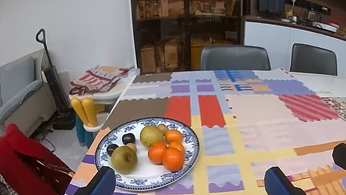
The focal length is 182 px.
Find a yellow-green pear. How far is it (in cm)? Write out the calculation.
Pixel: (151, 136)
Edge pixels: (140, 140), (161, 130)
Apparent size = √((161 − 140)² + (140 − 130)²) = 23 px
Real size ≈ 4.6 cm
Distance = focal length × real size ÷ apparent size = 182 × 4.6 ÷ 23 = 36.4 cm
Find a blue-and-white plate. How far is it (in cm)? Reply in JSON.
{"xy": [188, 160], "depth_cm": 32.3}
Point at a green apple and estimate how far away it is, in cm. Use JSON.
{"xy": [123, 158], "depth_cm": 29.1}
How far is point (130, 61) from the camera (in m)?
1.644
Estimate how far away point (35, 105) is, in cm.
137.2
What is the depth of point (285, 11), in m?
1.390
